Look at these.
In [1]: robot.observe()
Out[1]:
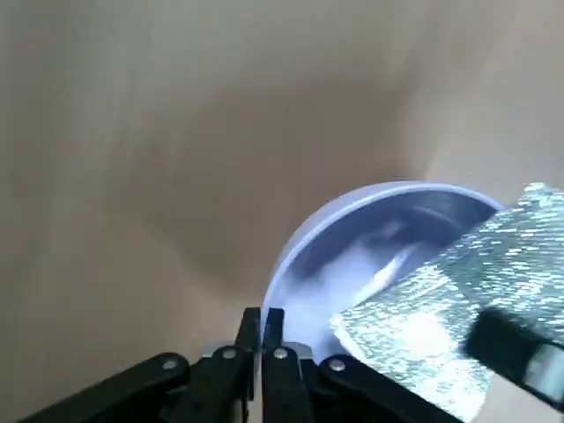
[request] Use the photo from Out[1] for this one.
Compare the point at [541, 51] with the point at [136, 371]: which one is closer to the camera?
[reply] The point at [136, 371]
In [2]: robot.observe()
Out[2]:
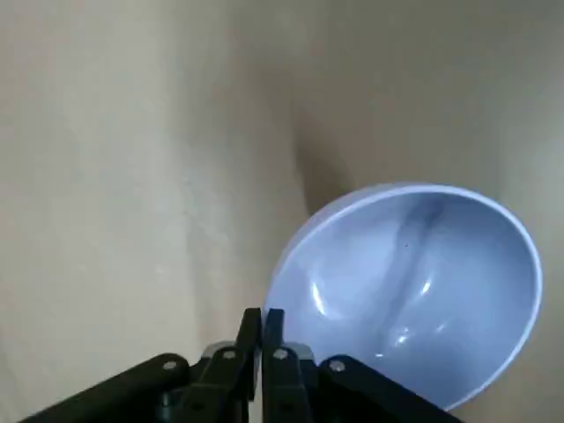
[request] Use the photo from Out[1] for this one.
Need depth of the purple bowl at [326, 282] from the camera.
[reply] 17.5 centimeters
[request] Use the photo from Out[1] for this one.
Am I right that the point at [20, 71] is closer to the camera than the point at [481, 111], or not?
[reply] Yes
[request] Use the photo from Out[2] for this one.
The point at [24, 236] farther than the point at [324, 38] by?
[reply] 5.0 centimeters
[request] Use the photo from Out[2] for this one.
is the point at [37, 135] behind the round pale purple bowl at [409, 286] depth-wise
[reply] Yes
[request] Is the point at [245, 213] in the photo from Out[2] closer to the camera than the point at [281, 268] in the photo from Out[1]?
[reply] No
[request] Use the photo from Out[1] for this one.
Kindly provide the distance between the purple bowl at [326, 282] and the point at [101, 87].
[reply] 15.1 centimeters
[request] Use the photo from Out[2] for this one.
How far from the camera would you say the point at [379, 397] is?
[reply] 8.8 centimeters
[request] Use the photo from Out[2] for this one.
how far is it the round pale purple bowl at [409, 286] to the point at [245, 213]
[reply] 11.9 centimeters
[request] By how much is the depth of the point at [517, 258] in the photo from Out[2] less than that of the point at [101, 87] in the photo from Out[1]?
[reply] 3.5 centimeters
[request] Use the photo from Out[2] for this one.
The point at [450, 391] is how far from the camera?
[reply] 15.4 centimeters
